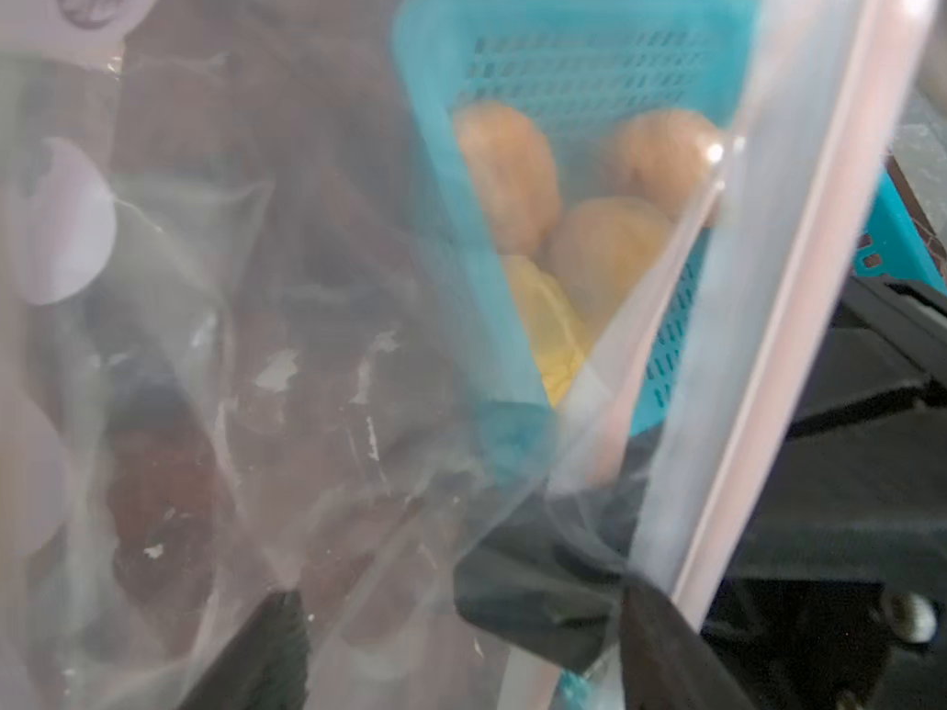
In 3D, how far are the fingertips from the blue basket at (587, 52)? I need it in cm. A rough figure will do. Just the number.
27
